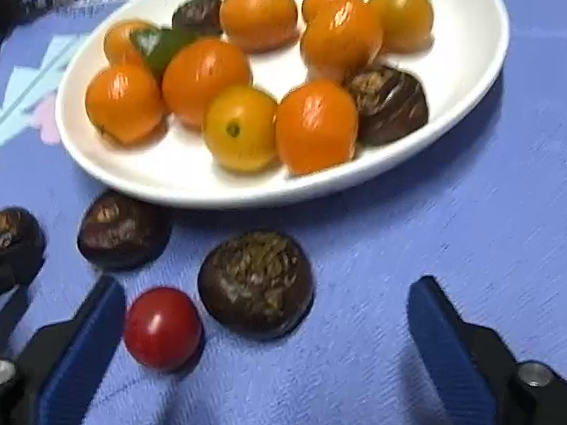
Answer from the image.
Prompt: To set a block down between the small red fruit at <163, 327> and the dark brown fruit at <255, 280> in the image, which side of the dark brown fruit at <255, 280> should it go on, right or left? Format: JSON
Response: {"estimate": "left"}

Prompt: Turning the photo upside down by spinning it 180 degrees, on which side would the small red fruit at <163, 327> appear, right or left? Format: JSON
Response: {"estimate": "right"}

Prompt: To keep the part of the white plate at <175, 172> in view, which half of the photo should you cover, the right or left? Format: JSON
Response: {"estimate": "right"}

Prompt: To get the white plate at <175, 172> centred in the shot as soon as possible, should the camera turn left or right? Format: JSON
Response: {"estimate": "left"}

